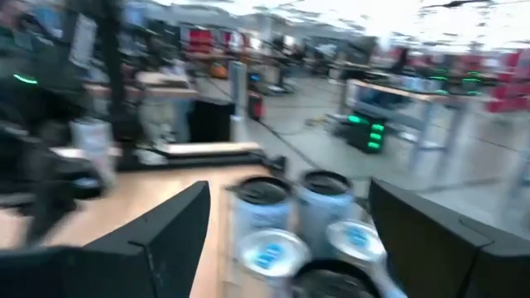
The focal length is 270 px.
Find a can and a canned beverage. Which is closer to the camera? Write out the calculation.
Can: at (273, 256), depth ≈ 20.6 cm
Canned beverage: at (326, 198), depth ≈ 25.5 cm
Compare the depths: 20.6 < 25.5
Closer to the camera: can
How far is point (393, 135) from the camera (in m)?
3.593
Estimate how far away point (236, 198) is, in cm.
24.1
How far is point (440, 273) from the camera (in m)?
0.069
